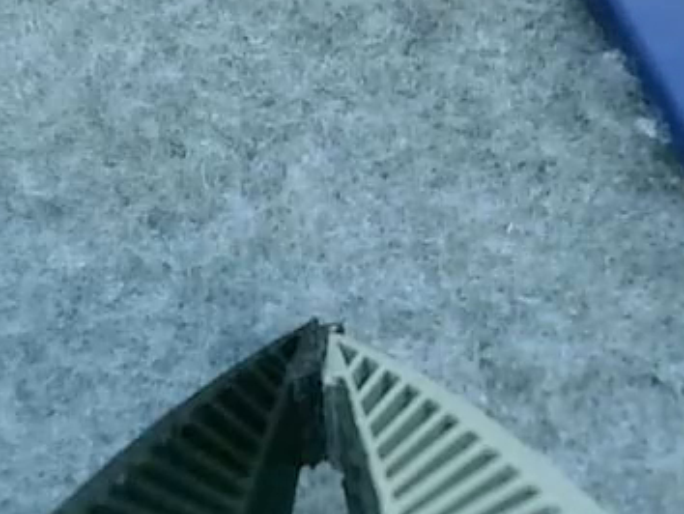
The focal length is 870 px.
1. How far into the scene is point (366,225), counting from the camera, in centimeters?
approx. 13.1 cm
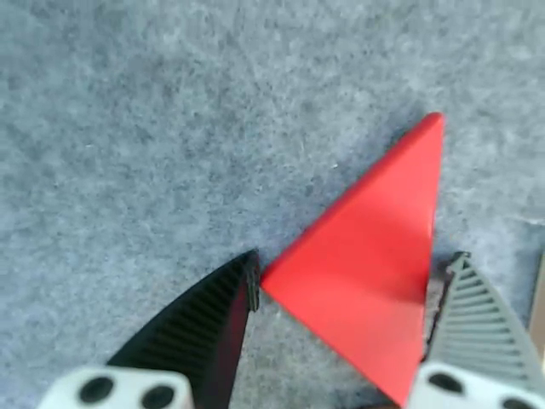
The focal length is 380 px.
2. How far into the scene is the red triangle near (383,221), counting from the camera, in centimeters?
approx. 10.3 cm
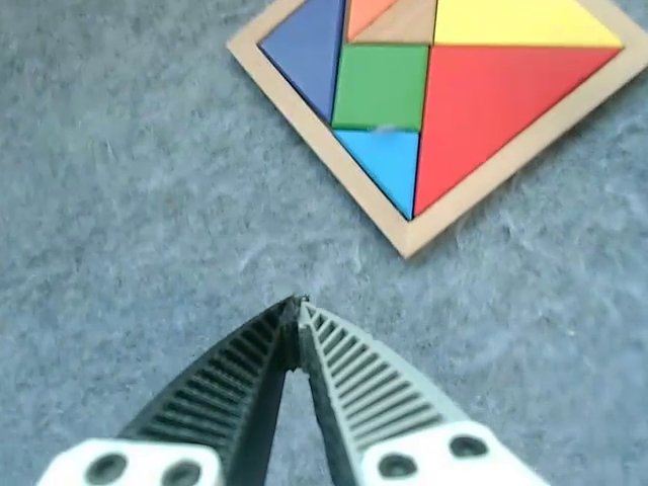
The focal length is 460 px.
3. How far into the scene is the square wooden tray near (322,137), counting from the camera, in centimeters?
approx. 18.4 cm
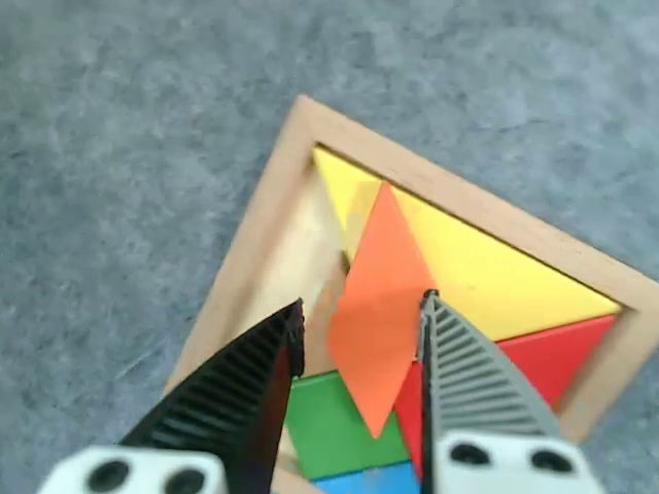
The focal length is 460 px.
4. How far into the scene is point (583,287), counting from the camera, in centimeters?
approx. 12.9 cm
